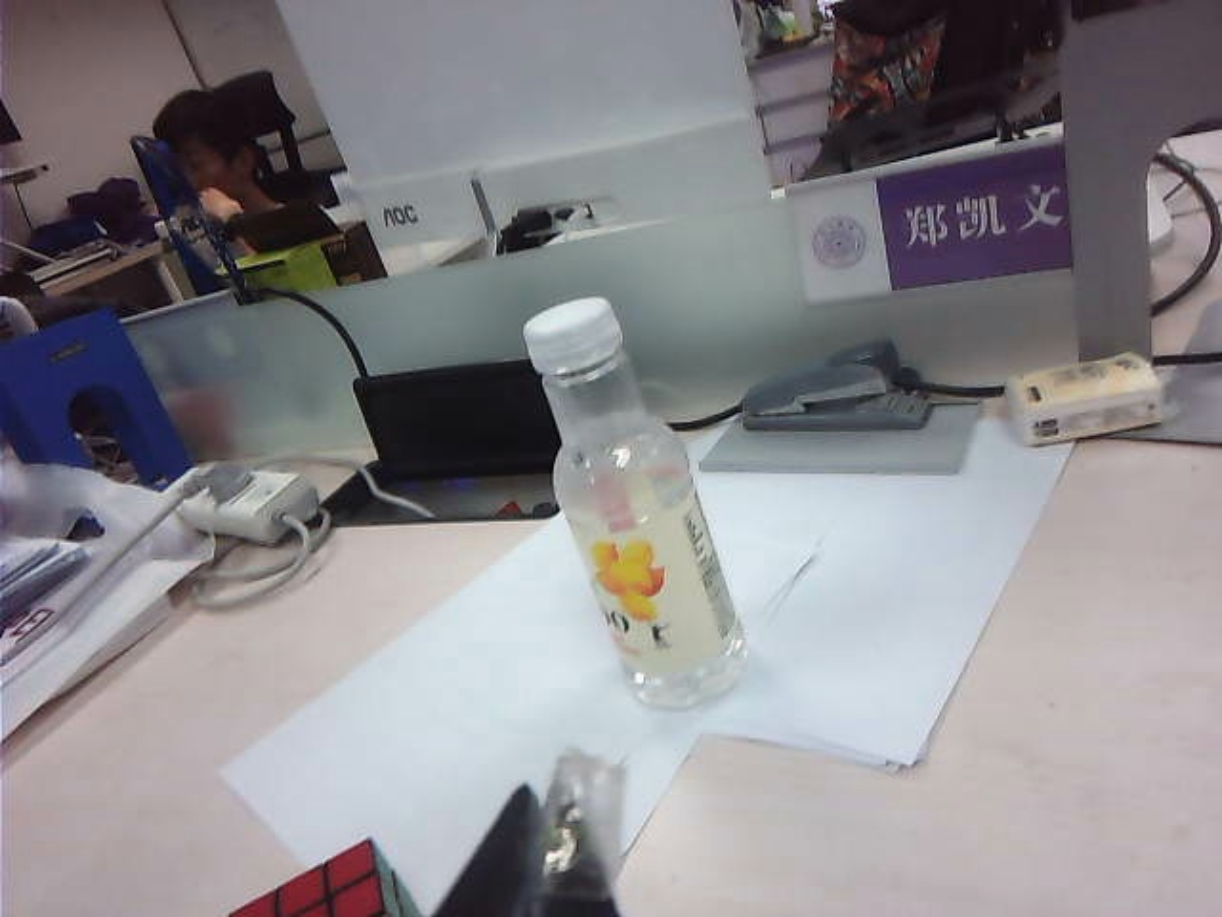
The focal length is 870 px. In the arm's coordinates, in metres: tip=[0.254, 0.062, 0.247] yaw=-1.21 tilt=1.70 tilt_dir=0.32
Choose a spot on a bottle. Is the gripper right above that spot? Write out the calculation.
Bottle: at (625, 491)
Where the gripper would land: below the image
Error right in the image ≈ -0.021 m
Error up in the image ≈ 0.268 m
Image right, in the arm's axes = (cos(yaw), sin(yaw)) = (cos(-1.21), sin(-1.21)) = (0.353, -0.936)
Image up, in the arm's axes = (-sin(yaw), cos(yaw)) = (0.936, 0.353)
Move = error right * image right + error up * image up = -0.021 * (0.353, -0.936) + 0.268 * (0.936, 0.353) = (0.243, 0.114) m
New position = tip + move = (0.254, 0.062) + (0.243, 0.114) = (0.497, 0.176) m
Length of the move = sqrt(0.243^2 + 0.114^2) = 0.268 m
Lined up (within 0.02 m)? 0.268 >= 0.02, so no
